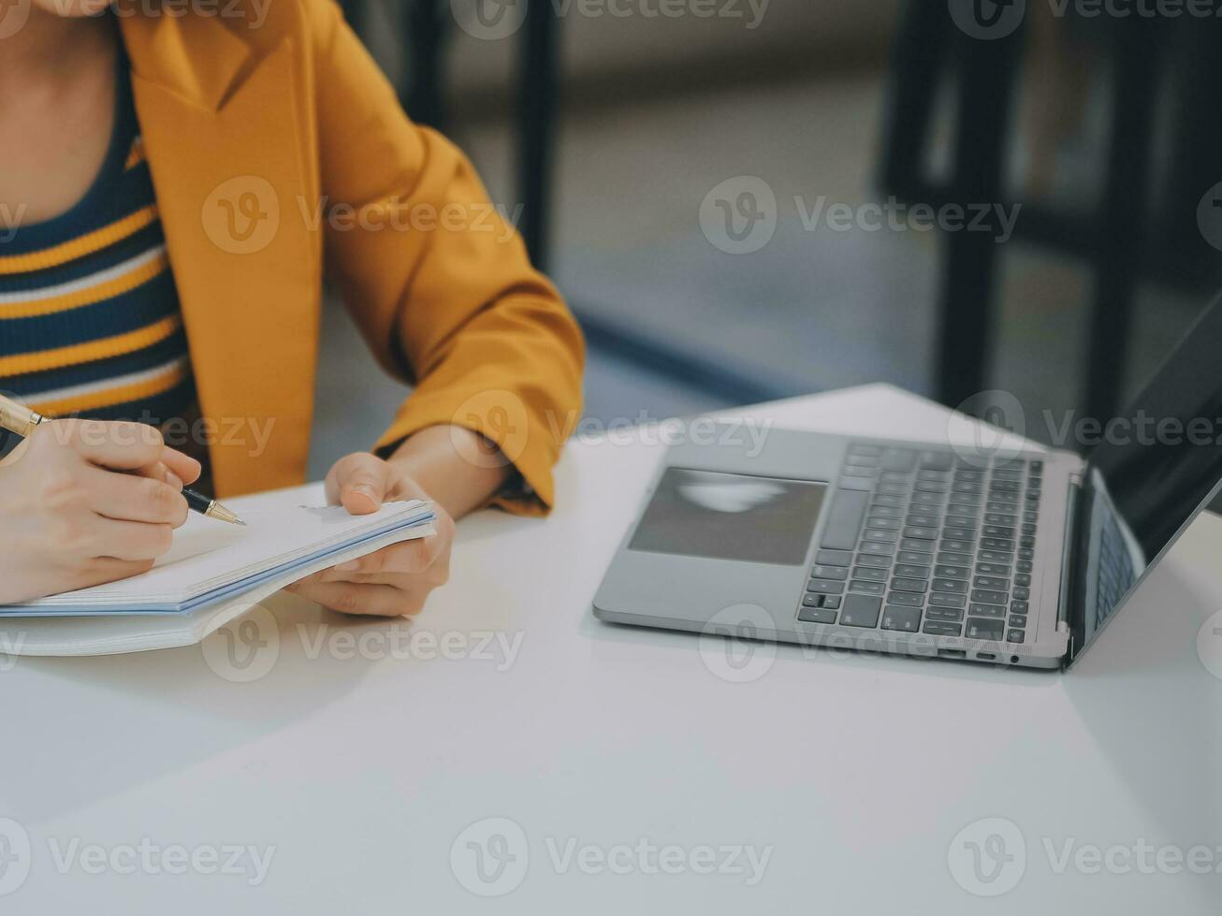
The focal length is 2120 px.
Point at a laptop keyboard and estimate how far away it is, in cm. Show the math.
Location: (927, 546)
Endpoints: (815, 562), (1036, 527)
Size in pixels = √((1036 − 815)² + (562 − 527)²) = 224 px
True size ≈ 9.5 cm
Depth = focal length × true size ÷ size in pixels = 2120 × 9.5 ÷ 224 = 89.9 cm
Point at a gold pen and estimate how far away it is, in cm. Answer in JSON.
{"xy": [17, 418], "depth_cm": 84.5}
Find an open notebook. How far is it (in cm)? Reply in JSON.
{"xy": [173, 587], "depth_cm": 79.3}
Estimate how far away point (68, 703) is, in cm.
80.5
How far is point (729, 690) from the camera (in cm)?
81.0
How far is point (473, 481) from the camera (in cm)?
95.7
